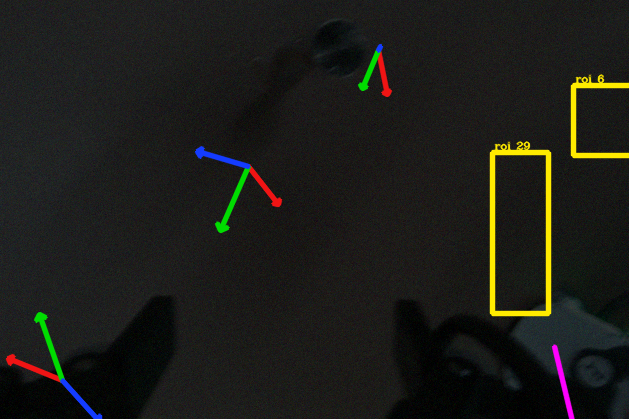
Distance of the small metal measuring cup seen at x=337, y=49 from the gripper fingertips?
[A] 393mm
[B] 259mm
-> [B] 259mm
